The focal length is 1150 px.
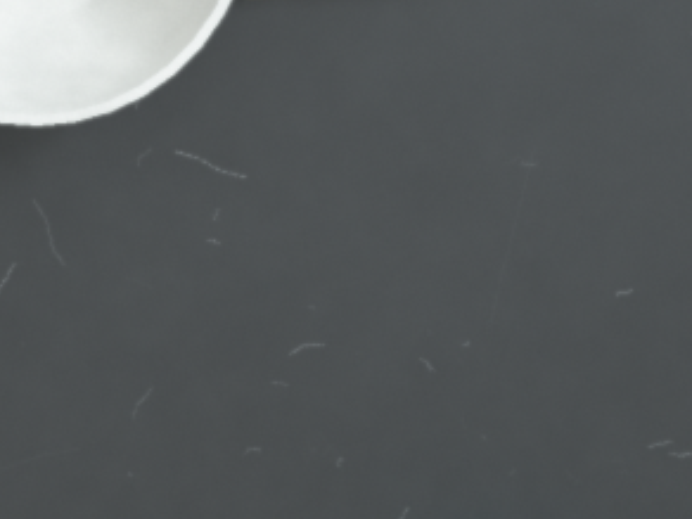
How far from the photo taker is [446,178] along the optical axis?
0.407 meters

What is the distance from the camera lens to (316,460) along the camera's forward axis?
0.420 meters

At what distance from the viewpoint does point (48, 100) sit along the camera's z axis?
332 mm

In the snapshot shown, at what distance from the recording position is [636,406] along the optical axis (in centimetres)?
44.8

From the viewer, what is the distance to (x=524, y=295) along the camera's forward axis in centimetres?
42.5
